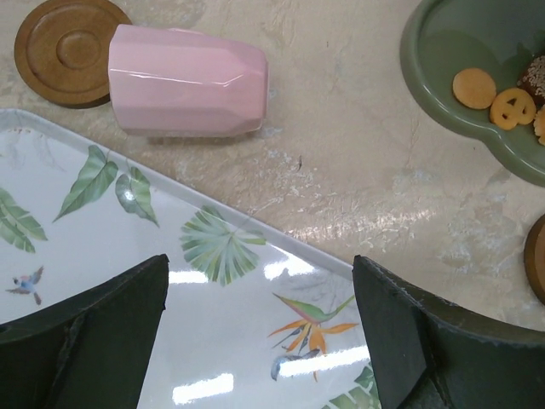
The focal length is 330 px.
Along the gripper's pointing direction, would the round brown wooden saucer near 72,52 lie beyond a 15 centimetres advance? (Y/N) Answer: Y
you're the gripper. is the leaf-patterned white tray near 109,247 less than 10 centimetres from your fingertips? (Y/N) Answer: N
Lateral offset, tool tip to the round brown wooden saucer near 72,52 in cm? Answer: 18.0 left
How far forward must the end effector still travel before its fingertips draw level with the pink faceted cup near 188,81 in cm? Answer: 14.1
